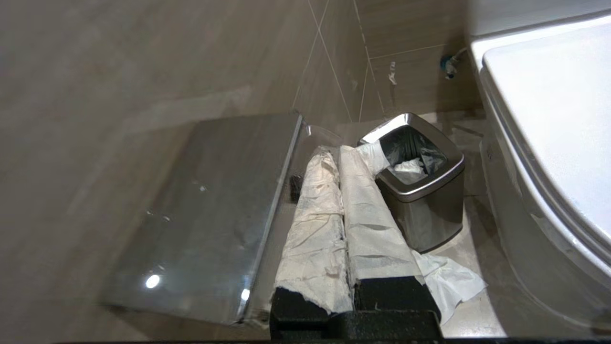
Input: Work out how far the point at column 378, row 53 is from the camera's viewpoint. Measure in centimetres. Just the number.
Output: 108.8
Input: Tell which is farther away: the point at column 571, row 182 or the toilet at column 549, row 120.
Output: toilet at column 549, row 120
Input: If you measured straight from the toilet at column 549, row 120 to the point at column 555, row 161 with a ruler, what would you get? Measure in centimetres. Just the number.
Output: 8.3
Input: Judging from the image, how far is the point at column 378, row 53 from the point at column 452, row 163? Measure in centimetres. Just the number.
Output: 57.5
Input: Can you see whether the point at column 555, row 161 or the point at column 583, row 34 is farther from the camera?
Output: point at column 583, row 34
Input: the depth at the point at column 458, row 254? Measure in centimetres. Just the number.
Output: 83.9
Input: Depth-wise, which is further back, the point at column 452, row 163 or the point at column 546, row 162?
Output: point at column 452, row 163
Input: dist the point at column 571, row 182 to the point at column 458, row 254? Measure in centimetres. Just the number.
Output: 49.6
